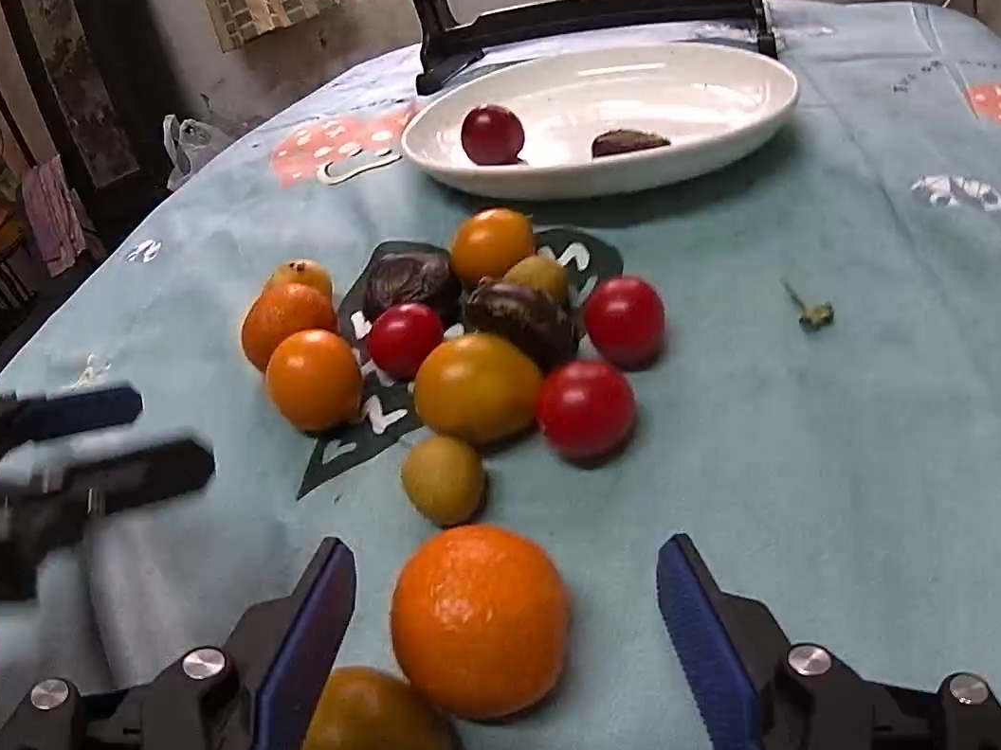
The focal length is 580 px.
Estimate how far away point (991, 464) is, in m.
0.128
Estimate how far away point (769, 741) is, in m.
0.062
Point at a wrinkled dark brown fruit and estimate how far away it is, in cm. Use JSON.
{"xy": [515, 312], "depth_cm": 18.6}
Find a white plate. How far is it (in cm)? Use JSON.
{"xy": [715, 98], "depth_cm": 34.5}
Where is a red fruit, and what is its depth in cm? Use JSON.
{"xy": [625, 312], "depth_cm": 19.1}
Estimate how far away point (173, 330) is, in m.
0.323
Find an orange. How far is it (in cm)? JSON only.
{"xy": [478, 602], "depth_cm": 11.4}
